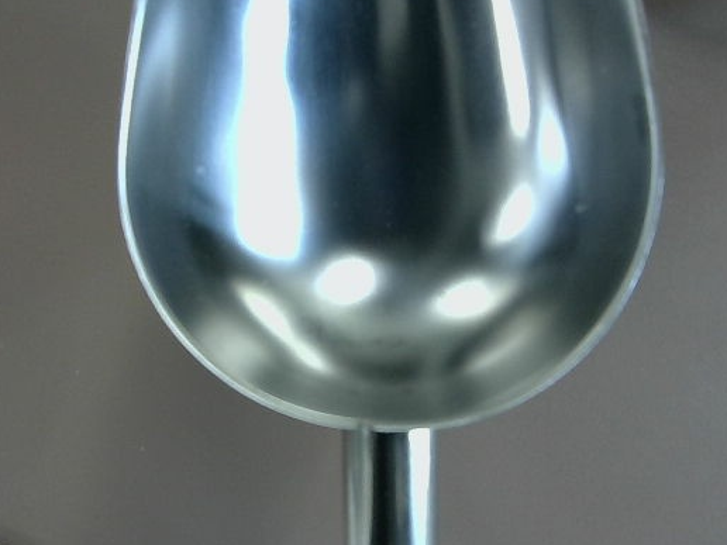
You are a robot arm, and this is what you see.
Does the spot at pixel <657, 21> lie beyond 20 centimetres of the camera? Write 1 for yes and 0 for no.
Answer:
1
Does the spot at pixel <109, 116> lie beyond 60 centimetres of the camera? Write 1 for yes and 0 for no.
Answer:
0
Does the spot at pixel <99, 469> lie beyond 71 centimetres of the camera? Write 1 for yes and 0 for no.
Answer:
0
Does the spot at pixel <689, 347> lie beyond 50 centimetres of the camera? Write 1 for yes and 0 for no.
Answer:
0
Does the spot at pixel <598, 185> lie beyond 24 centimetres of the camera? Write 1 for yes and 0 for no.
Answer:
0
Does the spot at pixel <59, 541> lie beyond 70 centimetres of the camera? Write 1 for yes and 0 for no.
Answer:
0
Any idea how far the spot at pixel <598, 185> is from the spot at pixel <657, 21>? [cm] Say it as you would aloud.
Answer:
Twenty-three centimetres.
